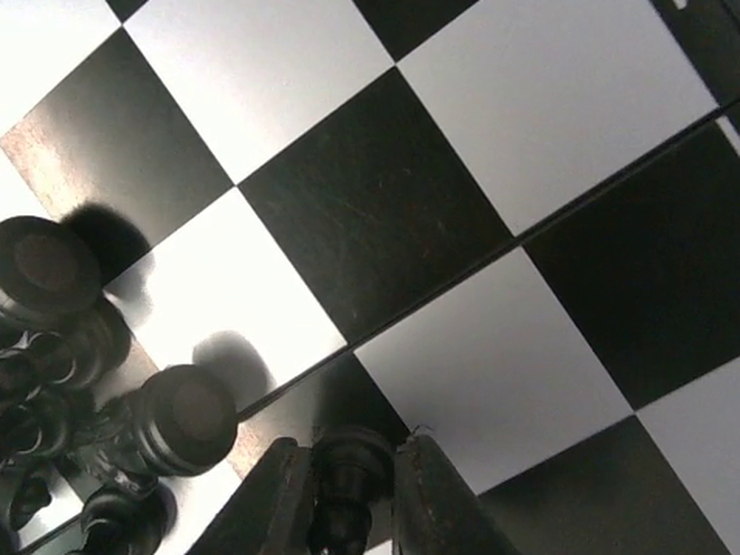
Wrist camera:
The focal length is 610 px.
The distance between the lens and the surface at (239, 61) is 92 mm.
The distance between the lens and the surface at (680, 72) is 84 mm.
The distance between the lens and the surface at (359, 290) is 98 mm.
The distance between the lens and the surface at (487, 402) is 99 mm.
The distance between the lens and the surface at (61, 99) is 98 mm.
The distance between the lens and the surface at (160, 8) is 92 mm.
